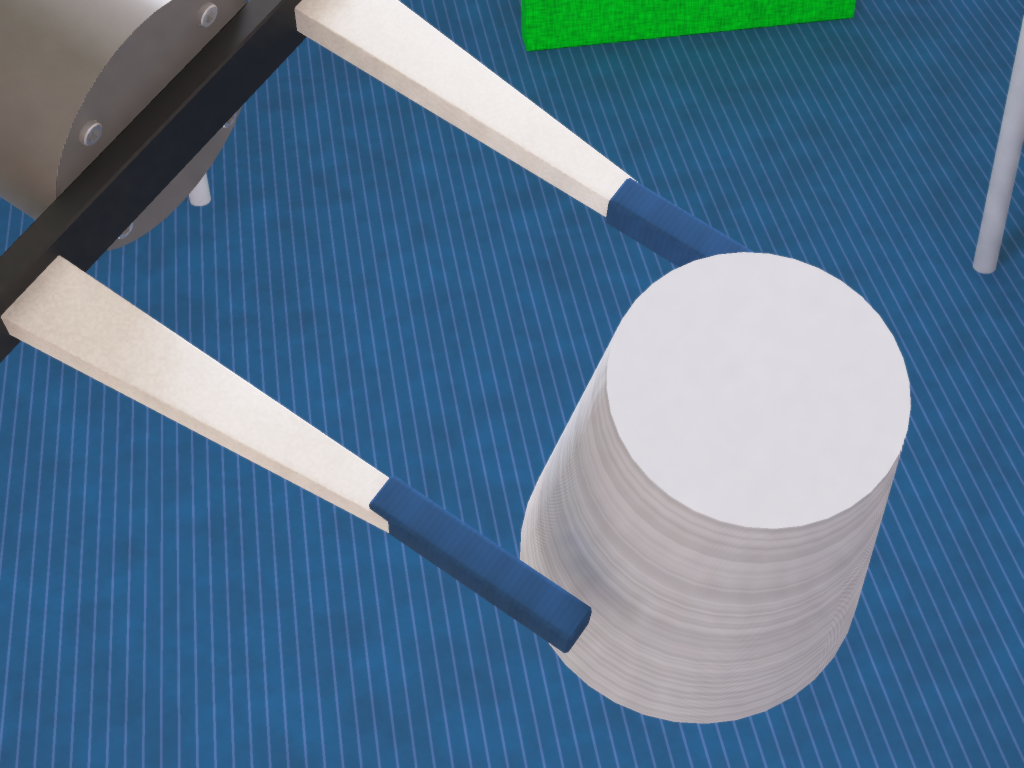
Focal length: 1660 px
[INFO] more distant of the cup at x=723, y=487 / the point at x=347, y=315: The point at x=347, y=315.
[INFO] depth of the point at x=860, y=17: 8.4 feet.
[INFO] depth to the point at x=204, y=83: 1.1 feet.
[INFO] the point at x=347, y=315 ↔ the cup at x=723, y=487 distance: 5.9 feet.
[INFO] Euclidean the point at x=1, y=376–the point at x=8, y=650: 1.4 feet.
